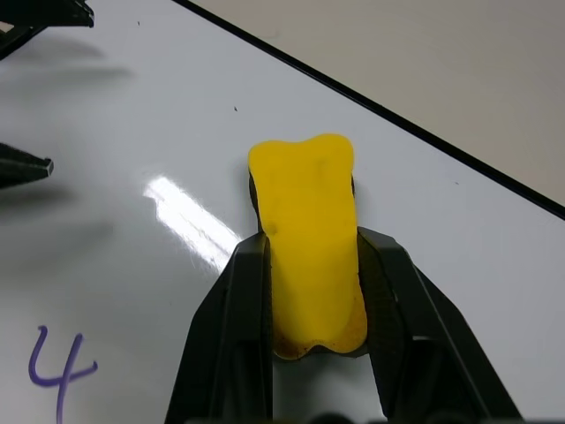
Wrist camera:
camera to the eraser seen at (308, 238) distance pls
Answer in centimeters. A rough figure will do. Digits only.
10
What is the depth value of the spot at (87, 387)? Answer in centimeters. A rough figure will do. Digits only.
10
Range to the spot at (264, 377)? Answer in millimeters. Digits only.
67
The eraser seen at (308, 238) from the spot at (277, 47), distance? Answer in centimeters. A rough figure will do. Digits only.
10
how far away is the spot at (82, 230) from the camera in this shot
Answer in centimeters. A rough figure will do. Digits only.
12
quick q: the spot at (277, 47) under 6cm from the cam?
Nope
